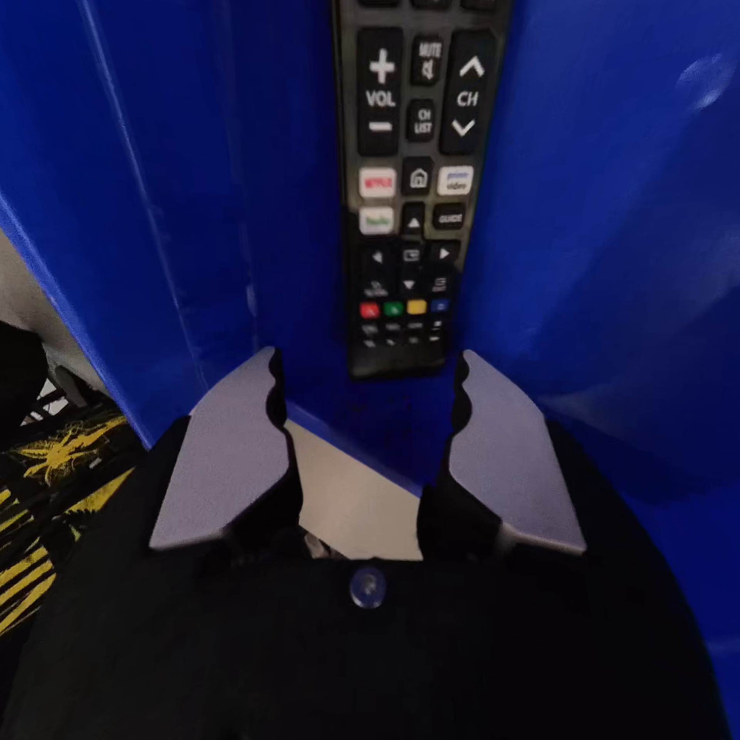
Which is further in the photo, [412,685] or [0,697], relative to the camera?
[0,697]

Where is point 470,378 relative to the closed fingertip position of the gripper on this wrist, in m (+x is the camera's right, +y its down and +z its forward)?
(0.034, 0.011, -0.038)

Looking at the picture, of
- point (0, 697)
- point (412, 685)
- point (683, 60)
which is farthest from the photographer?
point (0, 697)

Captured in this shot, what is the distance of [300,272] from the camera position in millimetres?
125

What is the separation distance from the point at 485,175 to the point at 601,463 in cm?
13.4

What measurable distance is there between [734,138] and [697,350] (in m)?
0.06

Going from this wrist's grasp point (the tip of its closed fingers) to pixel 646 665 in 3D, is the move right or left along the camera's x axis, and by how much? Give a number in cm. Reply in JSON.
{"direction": "right", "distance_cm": 4.0}

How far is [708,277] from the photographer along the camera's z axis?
0.09 meters

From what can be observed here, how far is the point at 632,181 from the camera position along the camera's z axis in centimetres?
8.6

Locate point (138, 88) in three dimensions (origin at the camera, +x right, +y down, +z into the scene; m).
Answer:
(-0.046, -0.056, 0.062)

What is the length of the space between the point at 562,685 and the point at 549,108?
0.12 meters

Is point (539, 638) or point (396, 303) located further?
point (396, 303)

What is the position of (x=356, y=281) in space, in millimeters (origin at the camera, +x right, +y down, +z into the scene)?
(-5, -31, 110)

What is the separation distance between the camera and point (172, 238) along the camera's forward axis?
0.268ft

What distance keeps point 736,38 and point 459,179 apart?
0.06 m

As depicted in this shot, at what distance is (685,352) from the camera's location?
0.337ft

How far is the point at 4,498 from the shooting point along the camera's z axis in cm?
43.0

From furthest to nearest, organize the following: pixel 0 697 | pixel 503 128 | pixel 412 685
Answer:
pixel 0 697 > pixel 503 128 > pixel 412 685

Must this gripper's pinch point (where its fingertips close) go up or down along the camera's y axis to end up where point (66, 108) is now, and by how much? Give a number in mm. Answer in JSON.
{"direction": "up", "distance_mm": 38}

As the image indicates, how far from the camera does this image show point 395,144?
0.09 metres

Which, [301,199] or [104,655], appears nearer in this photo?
[104,655]

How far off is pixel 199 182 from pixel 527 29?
0.306 feet

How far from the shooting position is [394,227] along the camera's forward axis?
0.330ft

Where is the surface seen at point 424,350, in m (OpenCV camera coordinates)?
(0.024, -0.008, 0.134)

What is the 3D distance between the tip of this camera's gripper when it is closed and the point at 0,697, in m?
0.57

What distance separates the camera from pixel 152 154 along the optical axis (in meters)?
0.07
